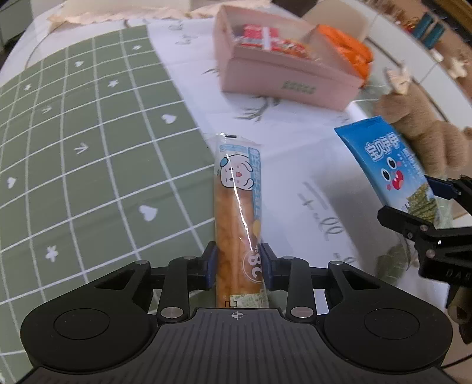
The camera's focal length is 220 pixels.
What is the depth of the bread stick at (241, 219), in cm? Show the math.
Actual size ≈ 3.0 cm
Edges: (214, 220), (260, 219)
Apparent size = √((260 - 214)² + (220 - 219)²) = 46 px
Depth = focal length × actual size / apparent size = 220 × 3.0 / 46 = 14.3 cm
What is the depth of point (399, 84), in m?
0.270
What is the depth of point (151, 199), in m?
0.168
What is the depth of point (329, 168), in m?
0.230
